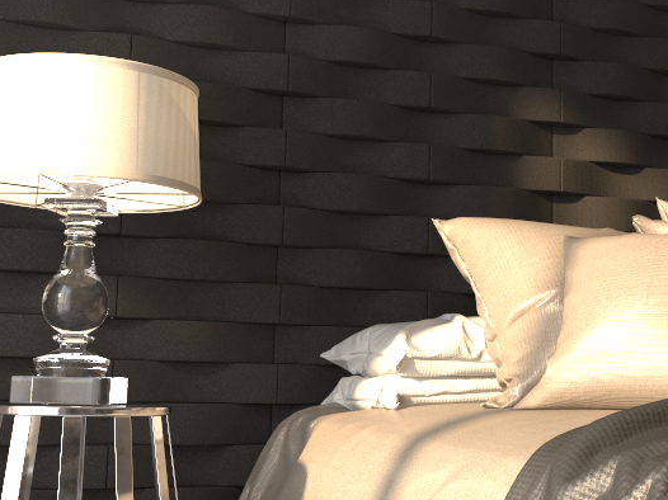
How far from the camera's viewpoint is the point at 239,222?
2.83 m

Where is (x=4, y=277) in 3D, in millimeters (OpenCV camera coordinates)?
(-764, 62, 2656)

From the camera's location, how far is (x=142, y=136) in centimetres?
207

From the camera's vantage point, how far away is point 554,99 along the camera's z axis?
3127mm

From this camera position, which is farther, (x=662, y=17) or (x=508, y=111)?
(x=662, y=17)

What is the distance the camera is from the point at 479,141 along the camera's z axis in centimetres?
304

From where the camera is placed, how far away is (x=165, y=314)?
9.04ft

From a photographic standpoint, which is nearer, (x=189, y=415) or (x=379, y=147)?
(x=189, y=415)

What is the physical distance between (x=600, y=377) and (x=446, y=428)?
29cm

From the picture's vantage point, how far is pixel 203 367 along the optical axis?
2.78 metres

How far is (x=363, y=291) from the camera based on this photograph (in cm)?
293

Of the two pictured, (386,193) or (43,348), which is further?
(386,193)

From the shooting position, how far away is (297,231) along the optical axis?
112 inches

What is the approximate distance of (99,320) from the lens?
7.18ft

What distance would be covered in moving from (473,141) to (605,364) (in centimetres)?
117

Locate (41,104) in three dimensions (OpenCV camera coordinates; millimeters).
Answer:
(-523, -261, 2033)

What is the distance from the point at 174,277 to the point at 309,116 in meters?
0.55

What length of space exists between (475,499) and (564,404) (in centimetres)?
48

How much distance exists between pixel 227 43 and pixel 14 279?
782 millimetres

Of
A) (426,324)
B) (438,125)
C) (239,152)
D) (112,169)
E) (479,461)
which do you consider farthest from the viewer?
(438,125)

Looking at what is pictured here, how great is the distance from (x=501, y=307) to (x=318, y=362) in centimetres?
62

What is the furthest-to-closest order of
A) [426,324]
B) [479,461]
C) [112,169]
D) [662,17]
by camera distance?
[662,17]
[426,324]
[112,169]
[479,461]

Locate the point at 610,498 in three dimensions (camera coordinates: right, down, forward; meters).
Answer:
(0.32, 0.29, 1.29)
